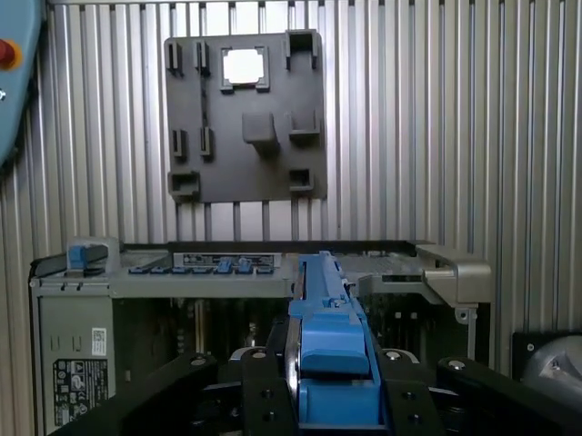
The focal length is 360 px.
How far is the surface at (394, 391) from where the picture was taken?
Approx. 0.08 m.
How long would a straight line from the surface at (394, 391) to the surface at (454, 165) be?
Approx. 0.45 m.
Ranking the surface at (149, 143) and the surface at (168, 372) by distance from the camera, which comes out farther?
The surface at (149, 143).
